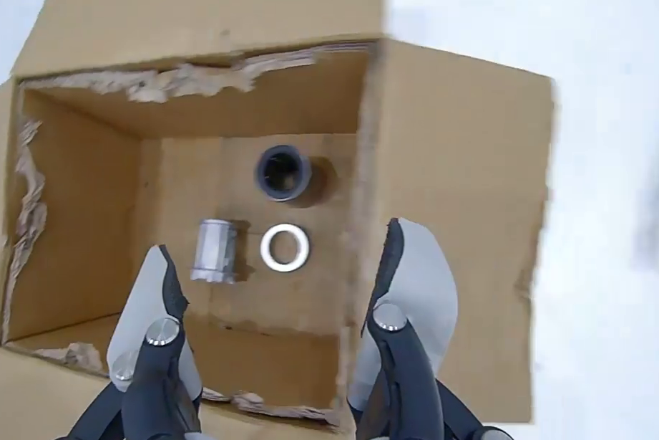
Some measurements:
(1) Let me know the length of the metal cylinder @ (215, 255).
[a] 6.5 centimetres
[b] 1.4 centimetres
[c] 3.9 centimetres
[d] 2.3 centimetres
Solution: [a]
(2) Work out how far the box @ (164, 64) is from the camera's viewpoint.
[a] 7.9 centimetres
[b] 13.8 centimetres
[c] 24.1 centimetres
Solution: [c]
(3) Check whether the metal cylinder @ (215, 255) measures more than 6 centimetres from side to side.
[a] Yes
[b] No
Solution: [b]
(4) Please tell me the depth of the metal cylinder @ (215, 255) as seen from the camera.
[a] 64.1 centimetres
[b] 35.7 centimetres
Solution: [b]
